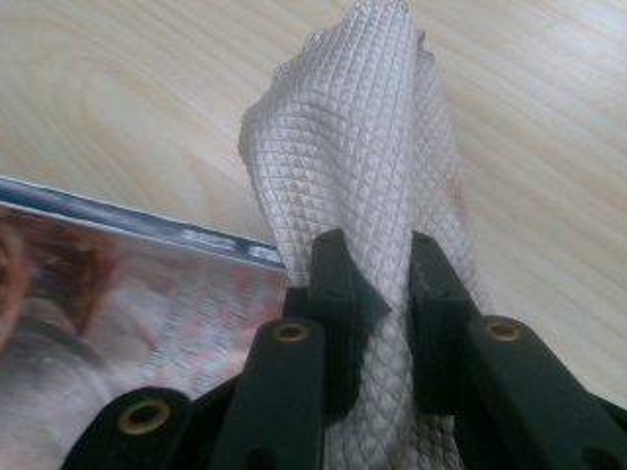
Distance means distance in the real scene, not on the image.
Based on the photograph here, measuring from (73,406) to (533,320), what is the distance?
0.156m

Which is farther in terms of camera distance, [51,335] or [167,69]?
[167,69]

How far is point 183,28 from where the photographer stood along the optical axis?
0.676 ft

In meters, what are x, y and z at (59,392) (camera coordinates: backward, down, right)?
(-0.143, 0.052, -0.084)

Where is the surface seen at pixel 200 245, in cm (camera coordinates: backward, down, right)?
(-15.6, 0.4, -4.1)

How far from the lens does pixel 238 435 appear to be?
0.050 metres

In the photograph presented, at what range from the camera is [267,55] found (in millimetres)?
195

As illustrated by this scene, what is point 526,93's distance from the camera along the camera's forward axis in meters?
0.176

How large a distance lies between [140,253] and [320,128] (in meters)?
0.094

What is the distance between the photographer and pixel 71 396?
142 mm

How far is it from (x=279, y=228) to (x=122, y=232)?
0.280 feet

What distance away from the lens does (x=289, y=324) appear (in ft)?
0.237

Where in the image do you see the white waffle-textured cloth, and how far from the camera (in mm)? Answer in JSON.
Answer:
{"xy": [357, 165], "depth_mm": 91}

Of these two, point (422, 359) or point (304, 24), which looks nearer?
point (422, 359)

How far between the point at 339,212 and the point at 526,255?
0.299 feet

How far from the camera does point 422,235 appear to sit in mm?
94

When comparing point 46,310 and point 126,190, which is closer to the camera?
point 46,310

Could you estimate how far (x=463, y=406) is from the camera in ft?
0.235
